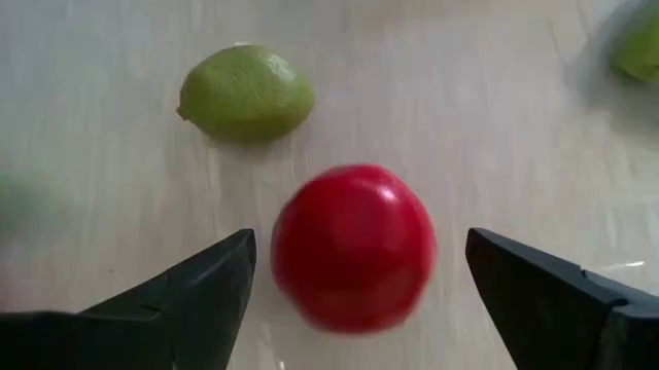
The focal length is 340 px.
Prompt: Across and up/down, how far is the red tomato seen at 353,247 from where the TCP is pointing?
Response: left 4mm, down 7mm

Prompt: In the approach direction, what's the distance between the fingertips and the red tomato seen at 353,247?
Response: ~8mm

